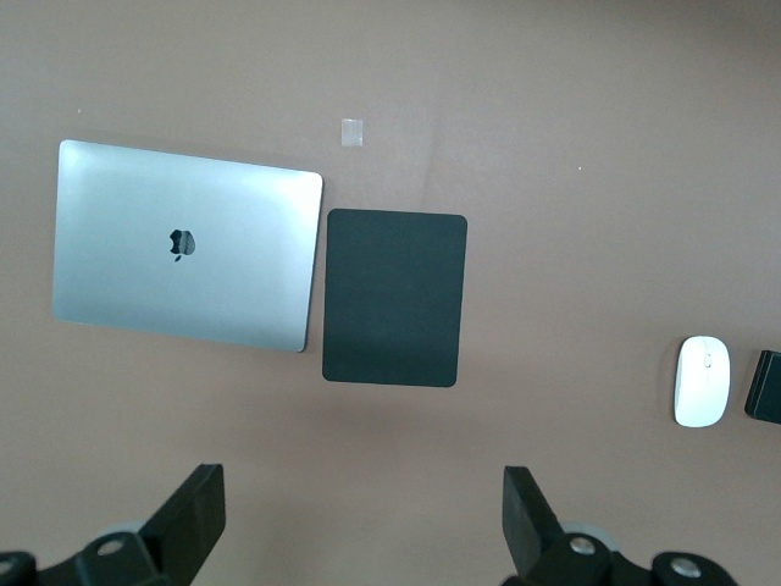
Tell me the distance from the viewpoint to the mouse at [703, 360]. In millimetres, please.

552 millimeters

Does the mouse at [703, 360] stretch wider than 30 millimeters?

yes

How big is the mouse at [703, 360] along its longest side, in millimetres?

111 millimeters

